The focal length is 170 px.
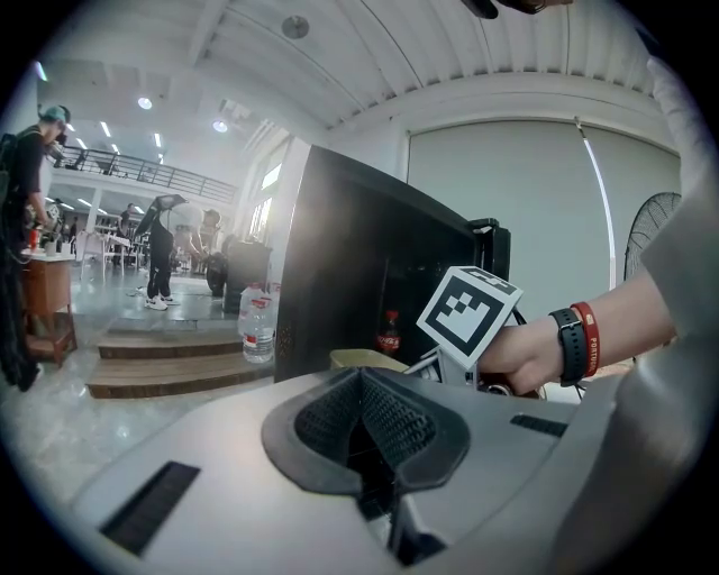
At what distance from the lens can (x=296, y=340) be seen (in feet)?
0.60

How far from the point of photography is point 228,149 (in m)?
4.09

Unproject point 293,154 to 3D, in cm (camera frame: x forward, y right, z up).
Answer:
(287.0, -134.8, 271.4)

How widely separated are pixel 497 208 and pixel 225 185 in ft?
23.38

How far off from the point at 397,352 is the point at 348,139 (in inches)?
104.65

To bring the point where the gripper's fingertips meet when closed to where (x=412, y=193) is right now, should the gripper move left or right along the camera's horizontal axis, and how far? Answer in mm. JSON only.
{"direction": "right", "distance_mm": 79}

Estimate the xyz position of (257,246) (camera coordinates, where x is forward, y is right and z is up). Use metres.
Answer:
(2.021, -1.334, 0.518)

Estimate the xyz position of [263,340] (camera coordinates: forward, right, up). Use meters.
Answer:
(1.360, -0.851, -0.491)

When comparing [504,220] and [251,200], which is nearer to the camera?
[504,220]

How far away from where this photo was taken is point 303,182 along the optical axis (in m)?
0.18

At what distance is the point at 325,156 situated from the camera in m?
0.18

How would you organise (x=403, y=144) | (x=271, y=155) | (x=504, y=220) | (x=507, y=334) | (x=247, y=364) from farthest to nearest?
(x=271, y=155)
(x=403, y=144)
(x=247, y=364)
(x=504, y=220)
(x=507, y=334)

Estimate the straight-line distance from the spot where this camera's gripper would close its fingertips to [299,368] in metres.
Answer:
0.12

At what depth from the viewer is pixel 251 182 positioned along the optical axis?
501.2 centimetres

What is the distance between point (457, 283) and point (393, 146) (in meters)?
2.06

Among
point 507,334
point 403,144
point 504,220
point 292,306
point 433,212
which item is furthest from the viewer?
point 403,144

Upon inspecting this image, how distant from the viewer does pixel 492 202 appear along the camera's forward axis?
1.18m

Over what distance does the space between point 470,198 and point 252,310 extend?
225.2 cm

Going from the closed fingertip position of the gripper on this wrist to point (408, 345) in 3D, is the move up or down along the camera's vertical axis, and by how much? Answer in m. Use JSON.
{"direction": "down", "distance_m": 0.108}

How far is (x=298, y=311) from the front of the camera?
0.602 feet

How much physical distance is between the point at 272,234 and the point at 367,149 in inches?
87.74

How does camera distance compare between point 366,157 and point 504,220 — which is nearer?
point 504,220

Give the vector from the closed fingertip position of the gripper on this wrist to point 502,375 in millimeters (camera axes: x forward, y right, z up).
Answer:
(4, 120, -27)

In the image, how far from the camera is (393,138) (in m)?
1.51

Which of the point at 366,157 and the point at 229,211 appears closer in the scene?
the point at 366,157

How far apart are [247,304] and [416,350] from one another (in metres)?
1.62

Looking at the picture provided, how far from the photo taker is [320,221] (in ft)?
0.63
